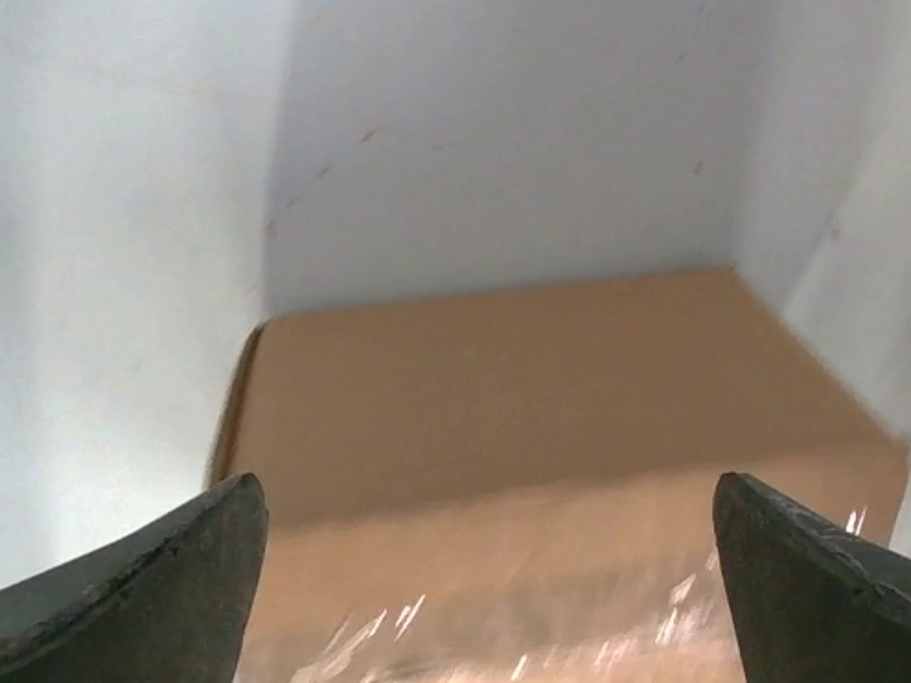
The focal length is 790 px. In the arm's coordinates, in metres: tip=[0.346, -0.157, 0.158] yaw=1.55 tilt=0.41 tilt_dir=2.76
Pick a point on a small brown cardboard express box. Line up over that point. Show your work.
Small brown cardboard express box: at (488, 440)
Spot straight below the gripper: (426, 243)
Gap right in the picture ~ 0.009 m
Gap up in the picture ~ -0.025 m
Picture right, in the arm's axes = (cos(yaw), sin(yaw)) = (cos(1.55), sin(1.55)) = (0.021, 1.000)
Picture up, in the arm's axes = (-sin(yaw), cos(yaw)) = (-1.000, 0.021)
Move = gap right * picture right + gap up * picture up = 0.009 * (0.021, 1.000) + (-0.025) * (-1.000, 0.021) = (0.025, 0.008) m
New position = tip + move = (0.346, -0.157) + (0.025, 0.008) = (0.371, -0.149) m
Length of the move = sqrt(0.025**2 + 0.008**2) = 0.026 m
Lined up before the move (within 0.02 m)? 0.026 >= 0.02, so no
